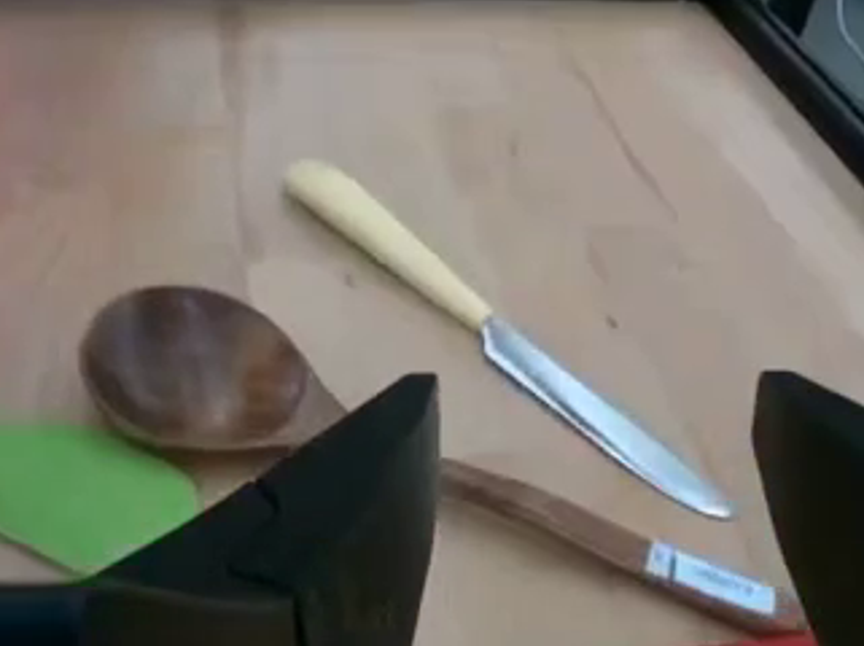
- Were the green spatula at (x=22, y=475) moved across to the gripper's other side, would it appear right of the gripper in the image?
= yes
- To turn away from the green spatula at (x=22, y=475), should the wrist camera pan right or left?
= right
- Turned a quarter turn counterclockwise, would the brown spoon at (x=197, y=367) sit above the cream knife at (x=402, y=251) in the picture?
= no
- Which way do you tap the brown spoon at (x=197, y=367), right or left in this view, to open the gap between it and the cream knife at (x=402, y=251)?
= left
